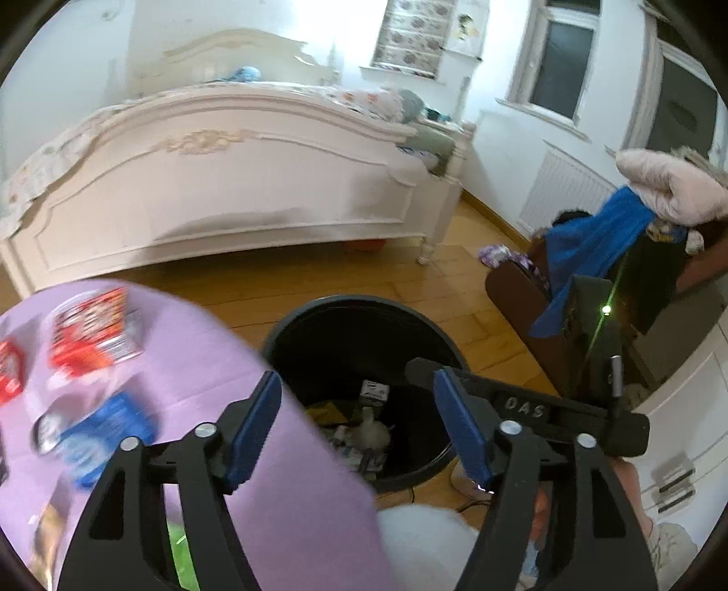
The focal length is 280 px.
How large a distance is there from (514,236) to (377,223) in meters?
1.242

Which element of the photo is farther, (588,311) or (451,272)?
(451,272)

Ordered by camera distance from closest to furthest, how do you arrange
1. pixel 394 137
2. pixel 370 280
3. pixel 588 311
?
pixel 588 311, pixel 394 137, pixel 370 280

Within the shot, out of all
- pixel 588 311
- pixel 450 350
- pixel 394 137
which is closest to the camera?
pixel 588 311

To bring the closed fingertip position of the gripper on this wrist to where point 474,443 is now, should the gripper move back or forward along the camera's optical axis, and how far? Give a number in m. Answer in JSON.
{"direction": "back", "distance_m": 0.058}

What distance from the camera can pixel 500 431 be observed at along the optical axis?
7.0 centimetres

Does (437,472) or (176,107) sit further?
(176,107)

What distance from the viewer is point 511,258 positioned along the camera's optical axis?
1.087 metres

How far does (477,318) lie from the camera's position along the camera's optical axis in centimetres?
112.8

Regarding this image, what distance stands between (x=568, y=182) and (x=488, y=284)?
89.9 centimetres

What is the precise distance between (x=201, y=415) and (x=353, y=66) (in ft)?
10.033

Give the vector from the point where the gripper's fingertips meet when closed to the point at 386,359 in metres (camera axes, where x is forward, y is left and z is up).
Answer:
(0.363, -0.050, -0.065)

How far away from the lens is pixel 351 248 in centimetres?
130.0

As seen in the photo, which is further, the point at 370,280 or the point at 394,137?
the point at 370,280

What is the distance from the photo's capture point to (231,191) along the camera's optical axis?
770 mm

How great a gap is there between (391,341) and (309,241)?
0.683m

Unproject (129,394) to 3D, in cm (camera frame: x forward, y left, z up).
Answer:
(14.4, 16.4, -6.6)

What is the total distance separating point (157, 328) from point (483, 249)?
1664mm

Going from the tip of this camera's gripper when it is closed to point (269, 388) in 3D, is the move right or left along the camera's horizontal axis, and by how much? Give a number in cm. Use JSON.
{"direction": "left", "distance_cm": 3.4}

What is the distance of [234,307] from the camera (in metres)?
0.933

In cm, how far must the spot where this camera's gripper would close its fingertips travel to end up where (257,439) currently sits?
5.9

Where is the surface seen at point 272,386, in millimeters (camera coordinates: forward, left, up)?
(106, 34, -33)

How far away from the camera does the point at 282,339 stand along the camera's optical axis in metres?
0.346

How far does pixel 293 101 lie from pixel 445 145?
62.2 cm

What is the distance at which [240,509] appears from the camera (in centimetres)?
11.8

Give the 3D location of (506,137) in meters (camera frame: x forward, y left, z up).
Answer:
(1.598, -1.102, 1.231)

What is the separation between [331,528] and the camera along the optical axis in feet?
0.393
